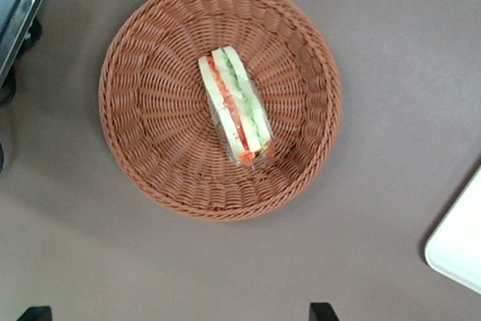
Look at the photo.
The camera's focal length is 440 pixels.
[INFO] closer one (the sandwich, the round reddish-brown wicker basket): The sandwich
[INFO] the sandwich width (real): 5.6 centimeters
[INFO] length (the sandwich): 15.4 centimeters
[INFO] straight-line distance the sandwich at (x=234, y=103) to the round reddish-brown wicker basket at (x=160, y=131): 14.0 centimeters
